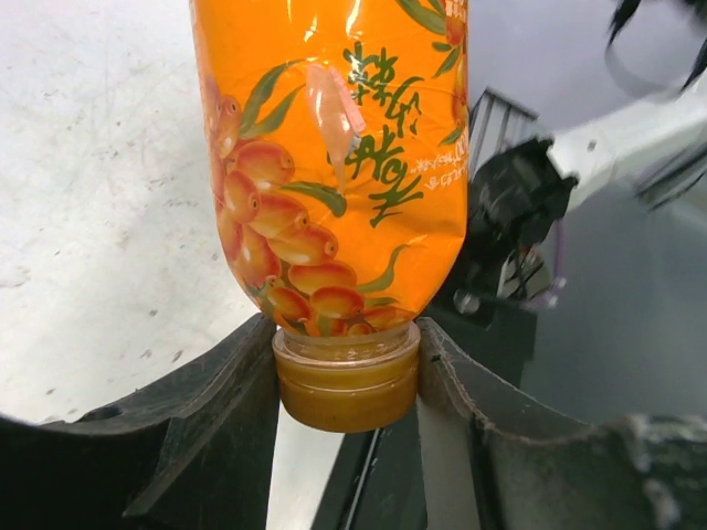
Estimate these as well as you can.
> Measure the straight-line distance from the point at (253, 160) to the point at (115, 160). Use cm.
44.3 centimeters
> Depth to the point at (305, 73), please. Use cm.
8.9 centimeters
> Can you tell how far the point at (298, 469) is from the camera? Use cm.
38.4 centimeters
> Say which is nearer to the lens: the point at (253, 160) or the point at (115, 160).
the point at (253, 160)
